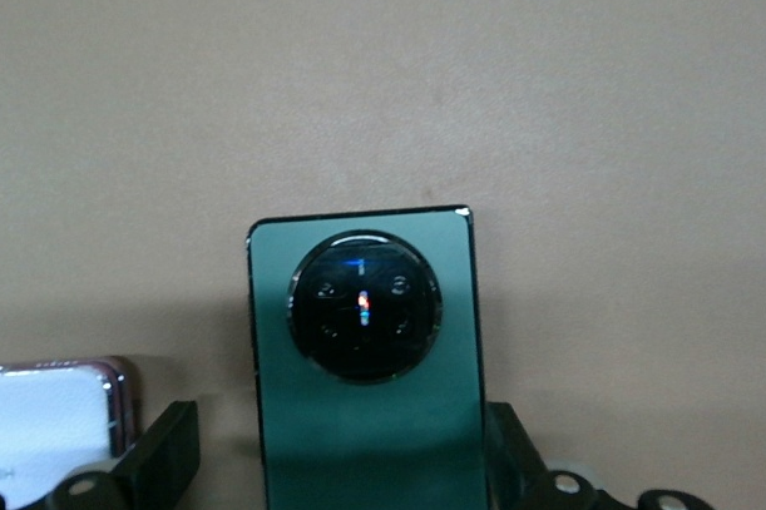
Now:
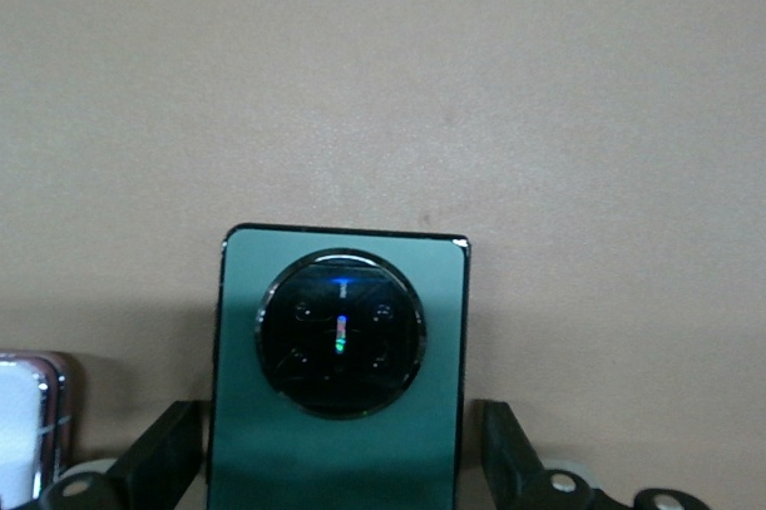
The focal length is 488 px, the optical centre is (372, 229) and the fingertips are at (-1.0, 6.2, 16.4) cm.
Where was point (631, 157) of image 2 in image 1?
[612, 111]
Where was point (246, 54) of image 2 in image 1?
[243, 63]
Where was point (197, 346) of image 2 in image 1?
[236, 336]
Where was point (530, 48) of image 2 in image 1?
[506, 21]
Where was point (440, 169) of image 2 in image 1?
[436, 146]
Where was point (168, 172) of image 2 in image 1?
[187, 181]
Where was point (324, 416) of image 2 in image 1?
[358, 383]
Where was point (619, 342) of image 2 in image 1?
[621, 285]
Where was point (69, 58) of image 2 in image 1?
[82, 88]
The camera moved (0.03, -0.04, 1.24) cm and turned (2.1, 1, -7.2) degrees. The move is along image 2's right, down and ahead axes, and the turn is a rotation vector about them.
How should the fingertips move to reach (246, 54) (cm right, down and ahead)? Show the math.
Match in image 1: (243, 63)
Lens distortion: small
Without the rotation = (243, 63) rotated by (-2.1, -1, 7.2) degrees = (256, 67)
Shift in y = 67 - 54 = 13 px
Pixels from centre = 67 - 229 = -162 px
Depth = (focal length × move down - pixels from centre × move ahead) / shift = (488 × (-0.04) - (-162) × 1.24) / 13 = (-19.52 - (-200.88)) / 13 = 181.36 / 13 = 14.0 cm
Right of the camera = (x - centre x) × depth / focal length = (246 - 372) × 14.0 / 488 = -3.6 cm
Down from the camera = (y - centre y) × depth / focal length = (54 - 229) × 14.0 / 488 = -5.0 cm
Offset = (right, down, depth) - fingertips = (-3.6, -5.0, 14.0) - (-1.0, 6.2, 16.4) = (-2.6, -11.2, -2.4) cm
If I closed now, would that point be between the fingertips? no
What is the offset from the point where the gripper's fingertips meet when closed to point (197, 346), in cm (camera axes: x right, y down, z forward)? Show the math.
Match in image 1: (236, 336)
Lens distortion: small
Without the rotation = (236, 336) rotated by (-2.1, -1, 7.2) degrees = (212, 337)
Shift in x = 212 - 197 = 15 px
Pixels from centre = 212 - 372 = -160 px
Depth = (focal length × move right - pixels from centre × move ahead) / shift = (488 × 0.03 - (-160) × 1.24) / 15 = (14.64 - (-198.4)) / 15 = 213.04 / 15 = 14.2 cm
Right of the camera = (x - centre x) × depth / focal length = (197 - 372) × 14.2 / 488 = -5.1 cm
Down from the camera = (y - centre y) × depth / focal length = (346 - 229) × 14.2 / 488 = 3.4 cm
Offset = (right, down, depth) - fingertips = (-5.1, 3.4, 14.2) - (-1.0, 6.2, 16.4) = (-4.1, -2.8, -2.2) cm
If I closed now, would that point be between the fingertips? no
